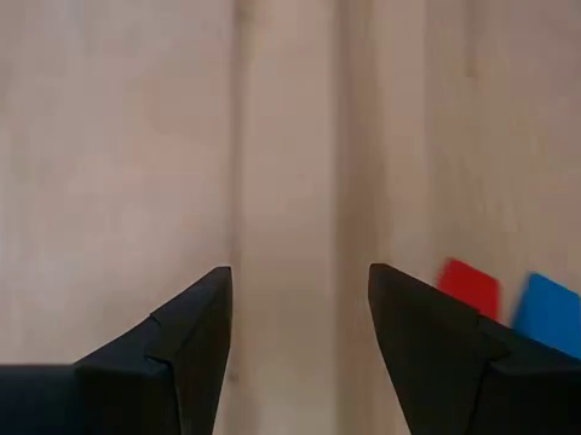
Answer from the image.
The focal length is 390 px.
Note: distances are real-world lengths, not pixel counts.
How much distance lies between the point at (x=201, y=219) and the point at (x=38, y=250), point to point? Tell me briefly. Roughly 6.8 centimetres in a straight line.
Which is nearer to us in this shot, the point at (x=470, y=232) or the point at (x=114, y=117)? Answer in a sentence. That's the point at (x=114, y=117).
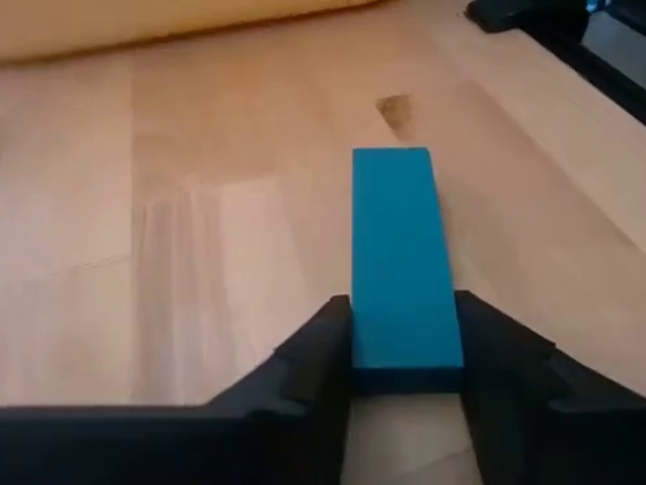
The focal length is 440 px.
How much distance lies between the point at (x=361, y=85) and the point at (x=579, y=144), point to point? Tell me briefly. Roughly 8.1 centimetres in a straight line.
Which is nearer to us in this shot, the point at (x=128, y=93) or the point at (x=296, y=210)? Answer in a sentence. That's the point at (x=296, y=210).
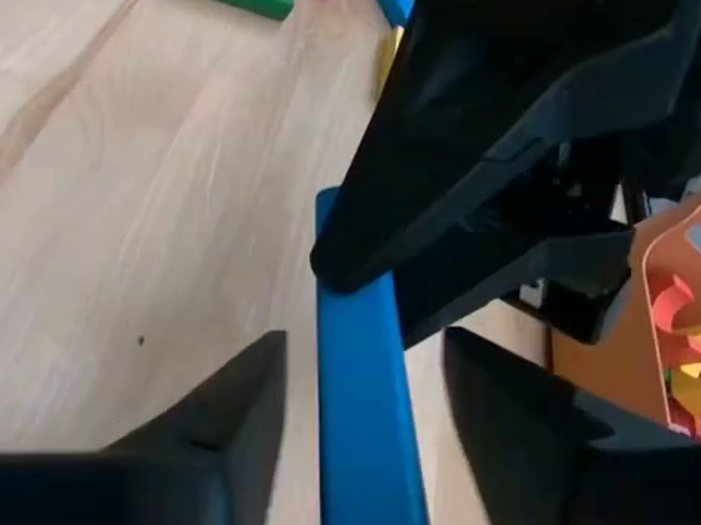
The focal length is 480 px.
How much distance lies between the point at (x=106, y=69) and the point at (x=174, y=48), point to point? Tell me briefly. Roughly 4.2 centimetres in a straight line.
Which is nearer to us in this shot, the point at (x=554, y=362) or the point at (x=466, y=298)? Answer in a sentence. That's the point at (x=466, y=298).
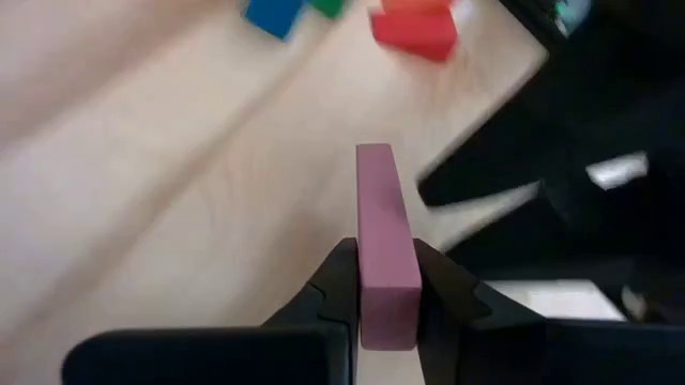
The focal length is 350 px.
How much distance lies between the point at (x=303, y=255) and the point at (x=231, y=214), point to point? Tell me briefly. Roughly 3.5 centimetres in a straight line.
Which is nearer to us in this shot, the point at (x=476, y=135) or the point at (x=108, y=212)? Answer in a sentence. That's the point at (x=476, y=135).
